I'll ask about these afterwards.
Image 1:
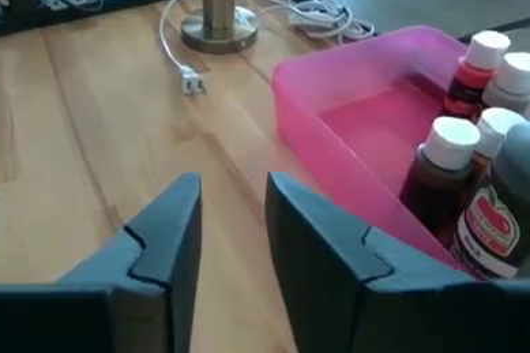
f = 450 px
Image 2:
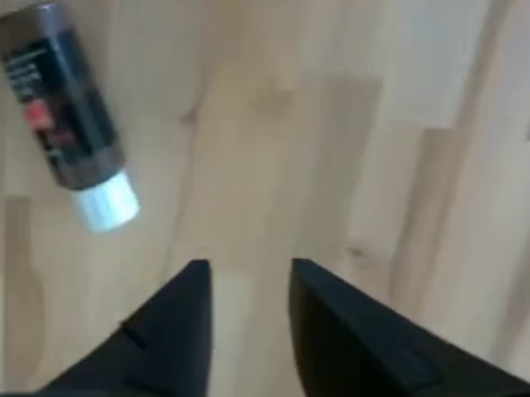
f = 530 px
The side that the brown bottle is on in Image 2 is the left.
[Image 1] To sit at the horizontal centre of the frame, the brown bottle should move left.
